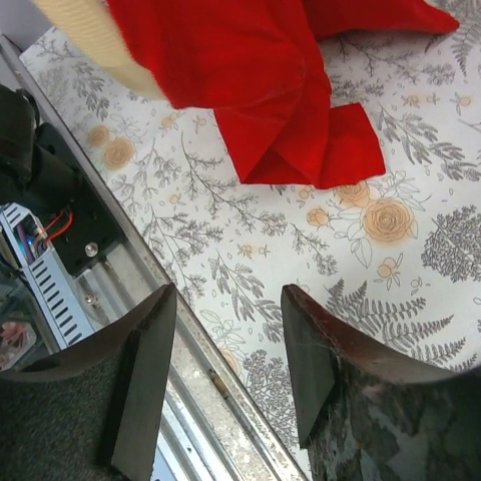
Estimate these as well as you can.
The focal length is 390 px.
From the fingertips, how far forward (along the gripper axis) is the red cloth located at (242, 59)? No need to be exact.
Roughly 9 centimeters

